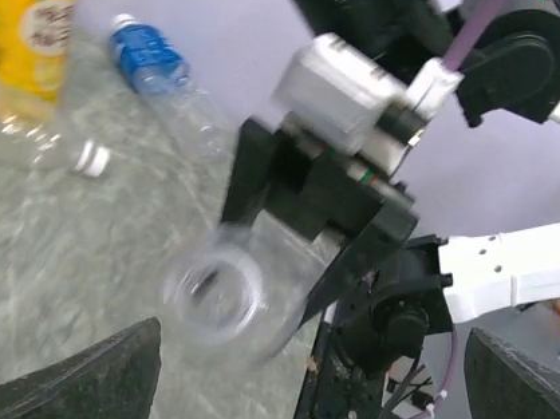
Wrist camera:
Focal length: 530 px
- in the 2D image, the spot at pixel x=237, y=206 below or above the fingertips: Above
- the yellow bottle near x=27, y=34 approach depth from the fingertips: 34 centimetres
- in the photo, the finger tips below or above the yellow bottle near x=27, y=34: Below
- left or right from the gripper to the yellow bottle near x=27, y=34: Left
